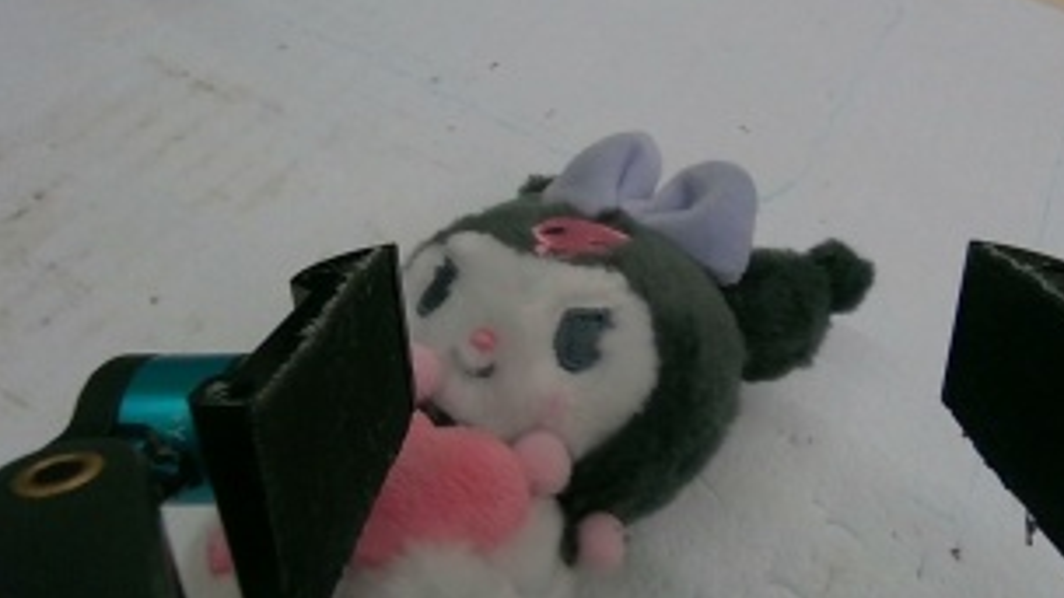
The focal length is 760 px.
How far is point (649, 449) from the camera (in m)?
0.12
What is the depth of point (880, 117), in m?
0.25
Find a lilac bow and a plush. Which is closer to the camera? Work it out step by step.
Lilac bow: pixel (698, 211), depth: about 14.4 cm
Plush: pixel (600, 305), depth: about 12.3 cm
Comparison: 12.3 < 14.4
Closer to the camera: plush
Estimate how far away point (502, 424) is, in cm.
12.0
